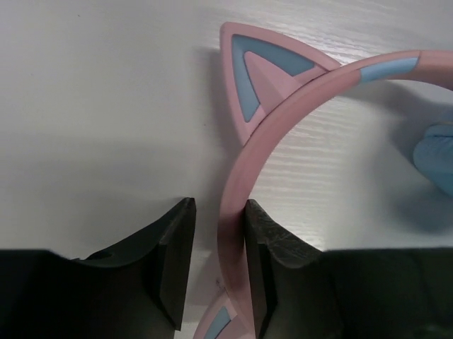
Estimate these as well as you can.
Which direction, right or left, gets the cat ear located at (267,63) over to the ear cup?
right

Is the straight-line separation between the pink cat-ear headband and the gripper's fingertips more than 4.5 cm? True or false?
True

As seen in the frame, should the ear cup be carried up or down to reach the pink cat-ear headband?
up

